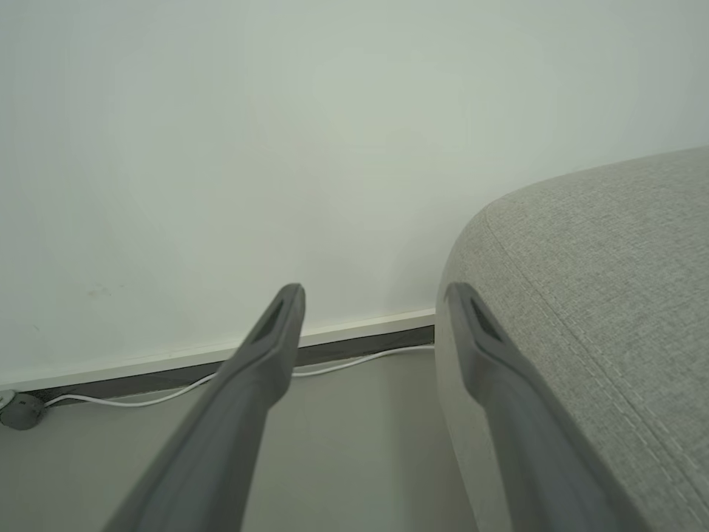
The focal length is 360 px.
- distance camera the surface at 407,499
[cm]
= 38.6
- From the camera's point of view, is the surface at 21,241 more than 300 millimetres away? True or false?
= True
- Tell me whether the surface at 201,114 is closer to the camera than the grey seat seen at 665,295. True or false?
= False
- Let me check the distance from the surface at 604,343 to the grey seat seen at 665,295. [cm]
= 3.4
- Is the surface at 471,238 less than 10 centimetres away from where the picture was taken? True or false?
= False
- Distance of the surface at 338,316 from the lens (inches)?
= 21.3
